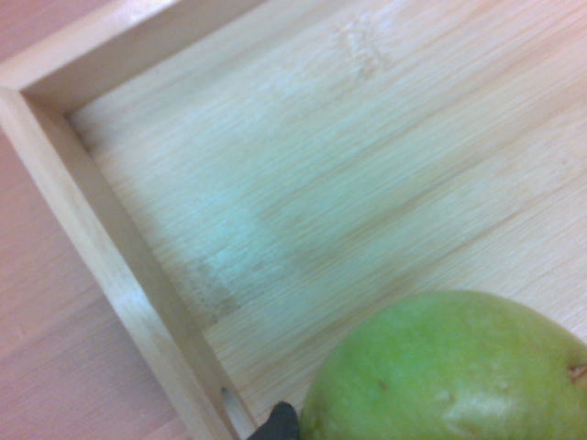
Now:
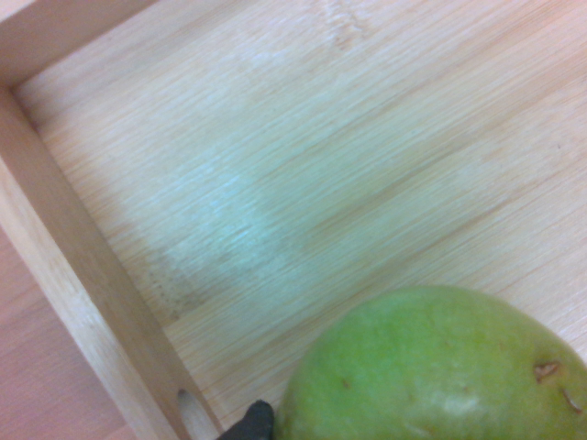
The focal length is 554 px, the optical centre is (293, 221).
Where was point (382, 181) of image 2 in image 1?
[406, 197]
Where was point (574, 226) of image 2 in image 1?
[580, 234]
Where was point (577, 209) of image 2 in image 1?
[582, 218]
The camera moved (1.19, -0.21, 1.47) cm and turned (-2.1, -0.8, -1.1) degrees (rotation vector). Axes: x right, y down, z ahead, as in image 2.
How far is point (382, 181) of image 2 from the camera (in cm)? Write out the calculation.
Match in image 1: (406, 197)
Lens distortion: small
Without the rotation = (406, 197) rotated by (2.1, 0.8, 1.1) degrees = (415, 179)
Shift in x = 415 - 382 = 33 px
Pixels from centre = 415 - 293 = 122 px
Depth = (focal length * move right - pixels from centre * move ahead) / shift = (554 * 1.19 - 122 * 1.47) / 33 = (659.26 - 179.34) / 33 = 479.92 / 33 = 14.5 cm
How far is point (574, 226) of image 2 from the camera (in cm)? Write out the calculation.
Match in image 1: (580, 234)
Lens distortion: small
Without the rotation = (580, 234) rotated by (2.1, 0.8, 1.1) degrees = (590, 219)
Shift in x = 590 - 574 = 16 px
Pixels from centre = 590 - 293 = 297 px
Depth = (focal length * move right - pixels from centre * move ahead) / shift = (554 * 1.19 - 297 * 1.47) / 16 = (659.26 - 436.59) / 16 = 222.67 / 16 = 13.9 cm
